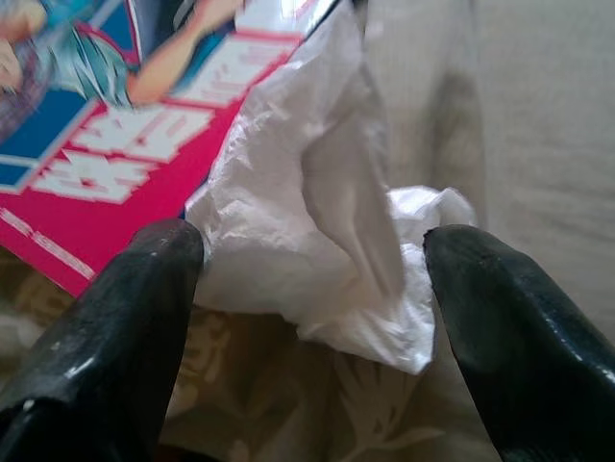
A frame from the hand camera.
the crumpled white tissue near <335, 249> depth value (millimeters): 93
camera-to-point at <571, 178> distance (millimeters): 116
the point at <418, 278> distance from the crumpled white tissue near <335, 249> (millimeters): 22
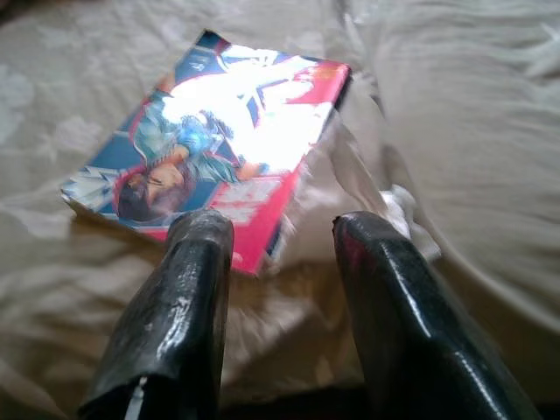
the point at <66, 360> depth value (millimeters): 191
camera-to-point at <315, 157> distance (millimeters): 172
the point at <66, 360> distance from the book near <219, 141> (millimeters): 157
